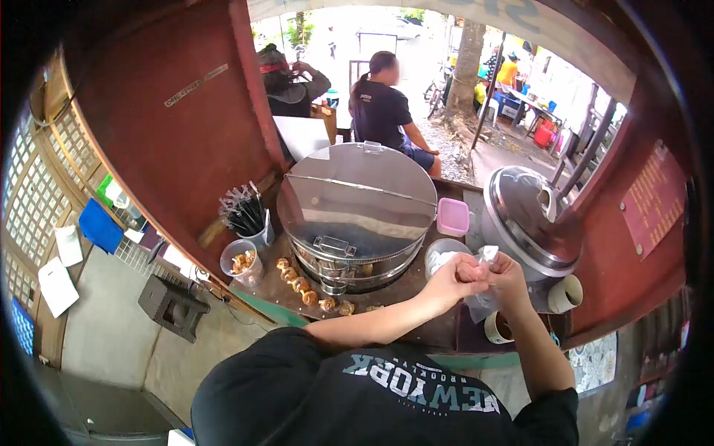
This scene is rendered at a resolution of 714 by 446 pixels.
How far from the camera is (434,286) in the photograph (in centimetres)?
34.6

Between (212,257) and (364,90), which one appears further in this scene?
(364,90)

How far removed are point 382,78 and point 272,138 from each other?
101.2 centimetres

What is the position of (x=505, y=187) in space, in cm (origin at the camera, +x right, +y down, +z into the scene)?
(45.7, -14.3, 57.7)

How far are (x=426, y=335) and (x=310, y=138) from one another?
70.3cm

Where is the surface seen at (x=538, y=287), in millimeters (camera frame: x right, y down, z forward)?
(629, 183, 580)

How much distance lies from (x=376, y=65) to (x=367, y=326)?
58.16 inches

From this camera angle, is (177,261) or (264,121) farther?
(177,261)

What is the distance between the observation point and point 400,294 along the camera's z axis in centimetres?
61.7

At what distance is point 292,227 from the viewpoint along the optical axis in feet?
3.017

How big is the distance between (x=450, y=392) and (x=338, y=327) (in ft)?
0.684

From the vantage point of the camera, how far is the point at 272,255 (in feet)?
2.287

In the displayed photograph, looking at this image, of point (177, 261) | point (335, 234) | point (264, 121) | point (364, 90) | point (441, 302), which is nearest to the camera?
point (441, 302)

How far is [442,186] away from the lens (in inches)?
32.85

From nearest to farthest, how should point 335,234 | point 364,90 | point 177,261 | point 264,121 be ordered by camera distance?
point 335,234 → point 264,121 → point 177,261 → point 364,90

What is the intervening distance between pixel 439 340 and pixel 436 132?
3.286 metres

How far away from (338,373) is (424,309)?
171mm

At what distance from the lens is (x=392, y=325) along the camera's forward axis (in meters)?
0.332

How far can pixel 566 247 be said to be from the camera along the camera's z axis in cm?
49.3

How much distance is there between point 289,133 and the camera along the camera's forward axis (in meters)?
0.725

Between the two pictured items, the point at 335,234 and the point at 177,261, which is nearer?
the point at 335,234

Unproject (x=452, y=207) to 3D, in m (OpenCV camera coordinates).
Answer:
(0.332, -0.091, 0.729)

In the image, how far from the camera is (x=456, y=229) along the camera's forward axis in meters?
0.697
